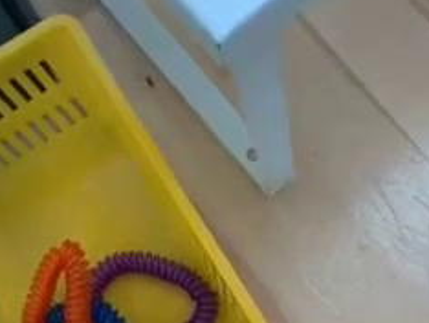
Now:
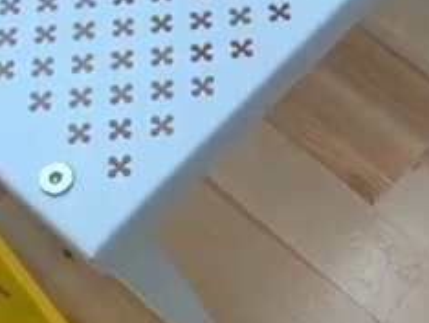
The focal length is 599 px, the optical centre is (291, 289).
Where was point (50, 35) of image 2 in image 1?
out of view
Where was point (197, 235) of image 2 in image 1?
[287, 82]
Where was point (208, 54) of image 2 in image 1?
out of view
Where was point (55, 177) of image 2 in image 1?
out of view
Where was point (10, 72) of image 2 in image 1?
out of view
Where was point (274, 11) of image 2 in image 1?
out of view
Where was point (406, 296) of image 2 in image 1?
out of view
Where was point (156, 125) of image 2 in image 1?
out of view
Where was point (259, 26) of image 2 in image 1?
out of view
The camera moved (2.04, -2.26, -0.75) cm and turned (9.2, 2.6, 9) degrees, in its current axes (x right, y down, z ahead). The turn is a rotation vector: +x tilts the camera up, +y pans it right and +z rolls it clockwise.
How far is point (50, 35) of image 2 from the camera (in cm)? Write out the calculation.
Same point in image 1: out of view, so can't triangulate
Depth ≈ 17.2 cm
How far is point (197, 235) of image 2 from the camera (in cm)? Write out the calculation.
Same point in image 1: (287, 82)
Lens distortion: small
Corrected for the turn = (287, 82) rotated by (-9.2, -2.6, -9) degrees = (237, 189)
Disparity in y = 189 - 235 = -46 px
Pixels from centre = 189 - 289 = -100 px
Depth = (focal length * move down - pixels from centre * move ahead) / disparity = (599 * (-2.26) - (-100) * (-0.75)) / (-46) = (-1353.74 - 75) / (-46) = -1428.74 / (-46) = 31.1 cm
